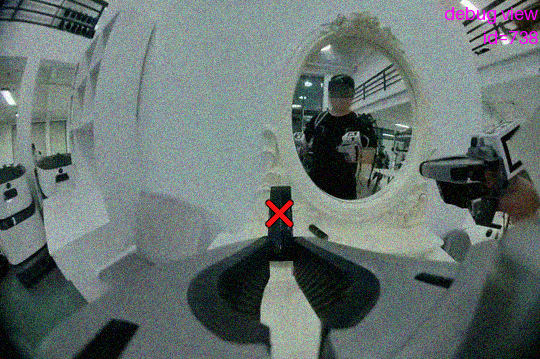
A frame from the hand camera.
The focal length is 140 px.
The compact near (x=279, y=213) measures 2 cm across.
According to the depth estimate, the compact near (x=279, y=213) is 12 cm from the camera.
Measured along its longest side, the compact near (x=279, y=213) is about 6 cm.
